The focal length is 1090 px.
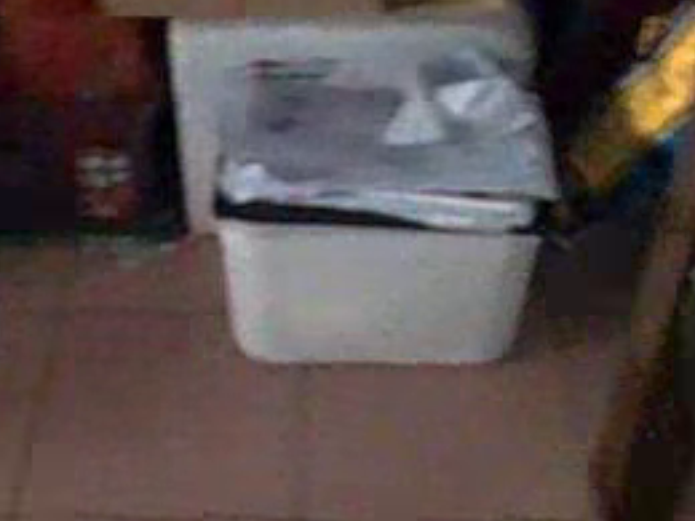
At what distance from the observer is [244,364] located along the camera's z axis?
1.167 m

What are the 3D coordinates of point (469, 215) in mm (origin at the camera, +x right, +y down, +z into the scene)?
(109, -42, 994)

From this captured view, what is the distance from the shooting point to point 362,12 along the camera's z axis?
3.777 feet

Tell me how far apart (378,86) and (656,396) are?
401 mm

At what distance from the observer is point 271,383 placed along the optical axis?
1145 millimetres

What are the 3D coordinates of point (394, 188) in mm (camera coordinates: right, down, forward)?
(41, -66, 990)

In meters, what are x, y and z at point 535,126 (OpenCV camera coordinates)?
(0.177, -0.128, 1.045)

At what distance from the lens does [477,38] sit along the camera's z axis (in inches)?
44.87

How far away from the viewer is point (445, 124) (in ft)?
3.406

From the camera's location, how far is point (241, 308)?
43.89 inches

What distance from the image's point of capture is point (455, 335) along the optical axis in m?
1.130

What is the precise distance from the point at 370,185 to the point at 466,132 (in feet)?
0.377

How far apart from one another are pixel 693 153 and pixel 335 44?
1.502 ft

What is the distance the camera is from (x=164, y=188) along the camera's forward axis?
4.333 feet

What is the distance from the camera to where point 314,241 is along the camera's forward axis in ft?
3.385
